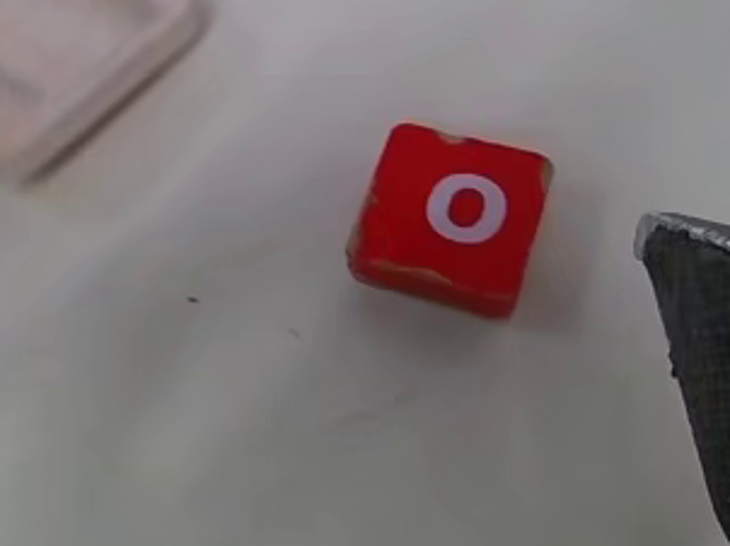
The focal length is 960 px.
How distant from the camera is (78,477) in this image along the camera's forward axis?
0.165 m

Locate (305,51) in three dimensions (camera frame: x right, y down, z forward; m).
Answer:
(-0.013, -0.049, 0.207)

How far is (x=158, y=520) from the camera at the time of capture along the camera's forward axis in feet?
0.531

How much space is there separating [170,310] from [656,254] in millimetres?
99

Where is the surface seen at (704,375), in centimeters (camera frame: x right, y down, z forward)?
(3.2, 1.0, 9.9)

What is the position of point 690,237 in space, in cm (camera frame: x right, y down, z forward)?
(3.2, -0.4, 10.1)

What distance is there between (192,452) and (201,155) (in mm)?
63

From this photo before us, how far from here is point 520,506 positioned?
0.516ft

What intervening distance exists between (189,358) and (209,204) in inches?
1.31

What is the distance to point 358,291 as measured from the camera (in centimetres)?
17.9

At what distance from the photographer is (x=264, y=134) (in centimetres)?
19.7

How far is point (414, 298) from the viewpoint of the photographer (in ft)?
0.581

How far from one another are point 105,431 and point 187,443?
0.050 feet

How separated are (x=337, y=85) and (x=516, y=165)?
0.146 feet

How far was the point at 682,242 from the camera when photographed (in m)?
0.103

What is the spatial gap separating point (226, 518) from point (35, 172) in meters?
0.084

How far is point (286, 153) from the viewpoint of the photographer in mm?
195

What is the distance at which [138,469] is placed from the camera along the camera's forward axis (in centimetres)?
16.6
